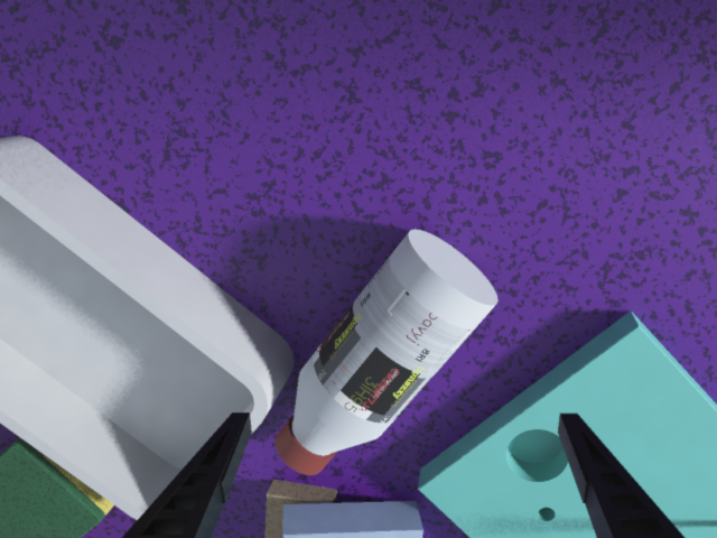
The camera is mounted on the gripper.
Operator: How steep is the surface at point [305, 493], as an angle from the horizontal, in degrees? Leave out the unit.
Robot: 89
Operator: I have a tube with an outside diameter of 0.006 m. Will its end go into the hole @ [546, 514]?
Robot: Yes
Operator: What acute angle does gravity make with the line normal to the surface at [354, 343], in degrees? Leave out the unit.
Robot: 38
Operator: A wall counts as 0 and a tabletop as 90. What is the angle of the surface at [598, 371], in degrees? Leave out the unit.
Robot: 90
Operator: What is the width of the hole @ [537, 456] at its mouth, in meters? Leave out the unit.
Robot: 0.032
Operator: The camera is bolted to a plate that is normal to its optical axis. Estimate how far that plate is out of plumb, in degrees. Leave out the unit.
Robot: 68
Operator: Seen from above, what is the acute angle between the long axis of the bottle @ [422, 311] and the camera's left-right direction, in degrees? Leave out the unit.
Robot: 55
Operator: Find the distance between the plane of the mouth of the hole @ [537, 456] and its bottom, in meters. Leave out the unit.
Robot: 0.016
